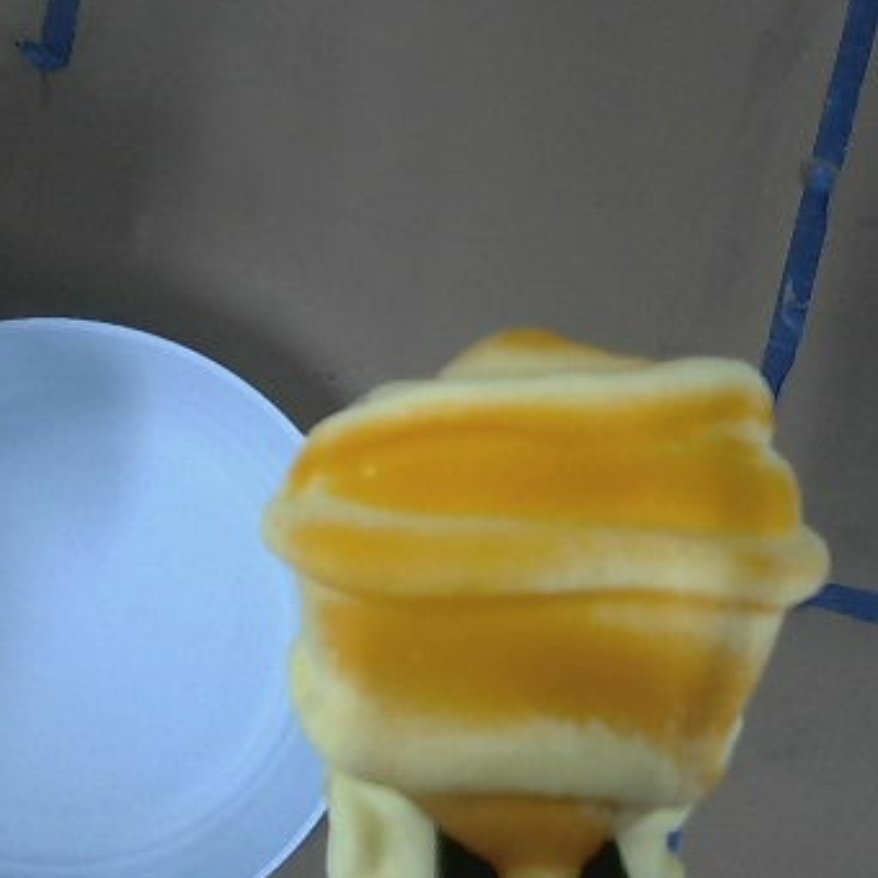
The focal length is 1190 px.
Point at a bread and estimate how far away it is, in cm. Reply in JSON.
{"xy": [546, 592], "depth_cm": 13.0}
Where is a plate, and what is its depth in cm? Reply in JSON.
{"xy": [40, 644], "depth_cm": 39.3}
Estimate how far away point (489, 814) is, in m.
0.130
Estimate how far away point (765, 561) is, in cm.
13.5
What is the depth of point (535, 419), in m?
0.140
